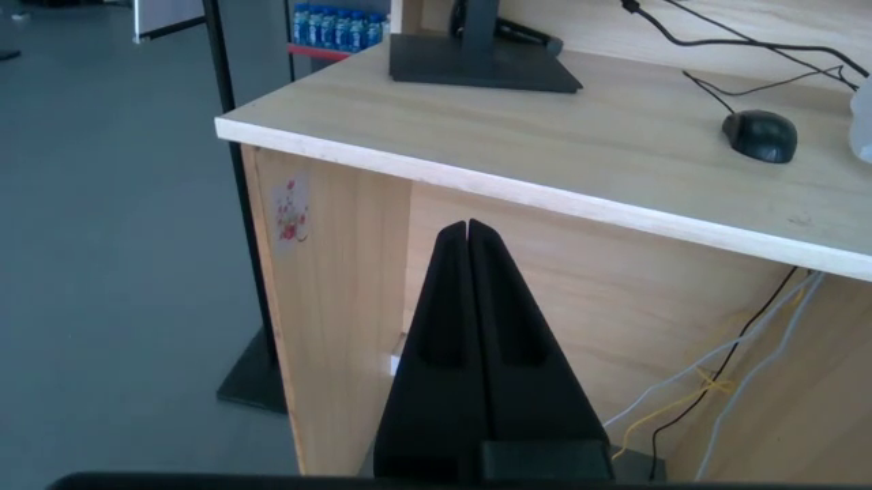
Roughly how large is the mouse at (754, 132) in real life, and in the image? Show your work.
True span: about 7.0 cm
Edge pixels: (723, 122), (795, 146)
Span in the image = sqrt((795 - 723)^2 + (146 - 122)^2) = 76 px
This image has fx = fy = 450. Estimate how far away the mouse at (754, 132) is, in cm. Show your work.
Distance = focal length * true span / span in the image = 450 * 7.0 / 76 = 41.4 cm
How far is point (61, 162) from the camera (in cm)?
194.8
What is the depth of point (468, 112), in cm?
42.5
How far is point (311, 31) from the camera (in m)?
1.373
